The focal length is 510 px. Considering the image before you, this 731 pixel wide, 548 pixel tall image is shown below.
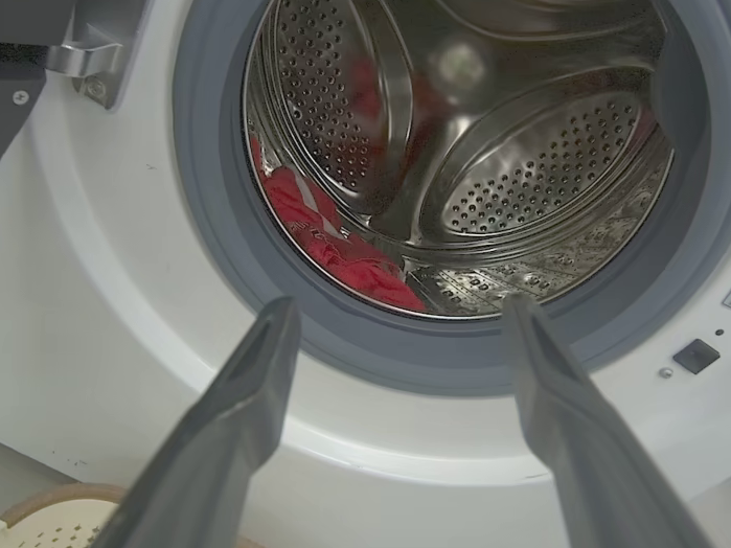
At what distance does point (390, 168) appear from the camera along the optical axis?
2.358 feet

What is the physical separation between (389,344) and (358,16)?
1.420 feet

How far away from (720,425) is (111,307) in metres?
0.439

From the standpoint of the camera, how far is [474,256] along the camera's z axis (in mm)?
739

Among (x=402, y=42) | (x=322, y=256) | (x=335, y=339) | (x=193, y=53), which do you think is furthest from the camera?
(x=402, y=42)

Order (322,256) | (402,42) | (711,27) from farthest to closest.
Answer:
(402,42) > (322,256) > (711,27)

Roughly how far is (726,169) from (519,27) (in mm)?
399

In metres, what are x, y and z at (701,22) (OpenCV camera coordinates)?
(0.163, -0.123, 0.236)

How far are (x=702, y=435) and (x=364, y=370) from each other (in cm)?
24.9

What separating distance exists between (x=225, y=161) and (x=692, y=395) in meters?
0.362

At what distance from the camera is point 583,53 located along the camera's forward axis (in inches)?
23.52

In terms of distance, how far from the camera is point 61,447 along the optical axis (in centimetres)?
49.4

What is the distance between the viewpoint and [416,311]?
1.538 ft

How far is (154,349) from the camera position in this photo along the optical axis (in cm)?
40.1

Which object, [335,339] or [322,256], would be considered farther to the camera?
[322,256]

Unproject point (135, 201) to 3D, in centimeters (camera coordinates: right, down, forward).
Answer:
(-15.4, -4.9, 35.8)

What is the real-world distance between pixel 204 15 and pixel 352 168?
454 mm

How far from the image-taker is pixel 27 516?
0.379m

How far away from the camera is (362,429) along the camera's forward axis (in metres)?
0.429

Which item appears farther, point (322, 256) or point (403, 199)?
point (403, 199)

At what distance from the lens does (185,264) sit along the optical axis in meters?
0.378

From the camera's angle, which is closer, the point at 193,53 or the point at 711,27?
the point at 711,27

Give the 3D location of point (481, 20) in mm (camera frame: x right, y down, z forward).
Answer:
(135, -298, 596)
